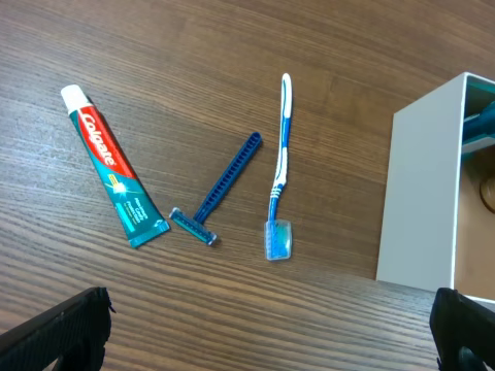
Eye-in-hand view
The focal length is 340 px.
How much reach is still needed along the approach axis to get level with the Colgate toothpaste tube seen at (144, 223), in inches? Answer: 6.7 inches
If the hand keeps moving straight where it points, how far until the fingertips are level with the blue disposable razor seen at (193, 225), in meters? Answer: 0.178 meters
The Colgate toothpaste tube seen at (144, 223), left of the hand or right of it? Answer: Left
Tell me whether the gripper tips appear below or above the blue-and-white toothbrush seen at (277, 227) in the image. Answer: Below
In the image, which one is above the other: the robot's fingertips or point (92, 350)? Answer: The robot's fingertips
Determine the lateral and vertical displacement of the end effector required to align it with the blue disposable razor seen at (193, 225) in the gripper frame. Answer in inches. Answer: 2.7 inches to the left, 3.4 inches down
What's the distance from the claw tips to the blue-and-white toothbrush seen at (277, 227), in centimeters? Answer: 22.0 centimeters
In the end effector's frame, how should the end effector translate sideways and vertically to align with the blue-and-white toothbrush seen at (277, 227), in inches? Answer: 0.2 inches to the right, 4.0 inches down
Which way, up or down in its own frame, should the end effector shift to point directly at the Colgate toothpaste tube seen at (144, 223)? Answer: Down
